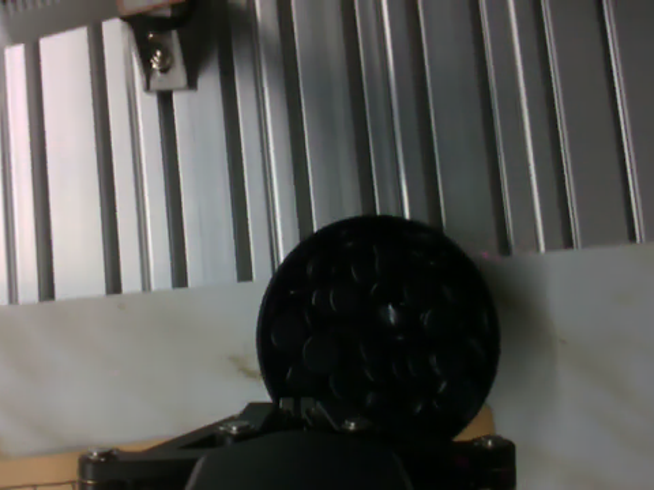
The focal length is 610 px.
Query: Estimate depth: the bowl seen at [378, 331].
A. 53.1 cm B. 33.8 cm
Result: B
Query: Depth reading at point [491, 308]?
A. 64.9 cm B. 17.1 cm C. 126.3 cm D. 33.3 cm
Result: D
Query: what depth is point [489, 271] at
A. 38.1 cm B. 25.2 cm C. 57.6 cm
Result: A
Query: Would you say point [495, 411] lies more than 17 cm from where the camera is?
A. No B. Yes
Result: B
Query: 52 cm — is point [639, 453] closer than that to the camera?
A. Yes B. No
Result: A
